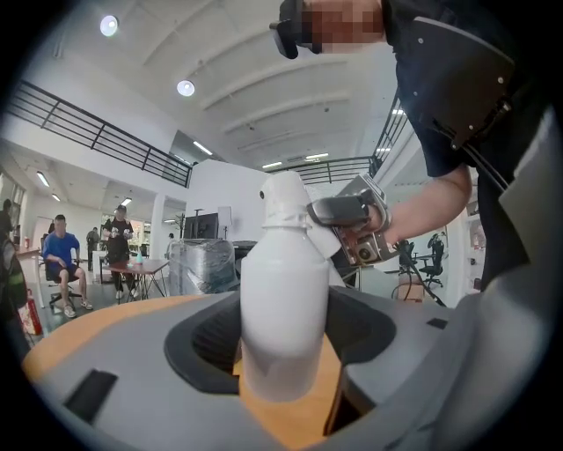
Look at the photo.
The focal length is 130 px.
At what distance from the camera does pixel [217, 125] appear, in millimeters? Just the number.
6144

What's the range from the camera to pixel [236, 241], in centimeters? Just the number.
267.7

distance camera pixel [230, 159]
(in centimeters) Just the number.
768.3

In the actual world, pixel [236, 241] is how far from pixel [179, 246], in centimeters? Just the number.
124.4

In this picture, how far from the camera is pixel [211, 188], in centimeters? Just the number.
437.2

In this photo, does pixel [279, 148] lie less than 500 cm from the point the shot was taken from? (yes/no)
no

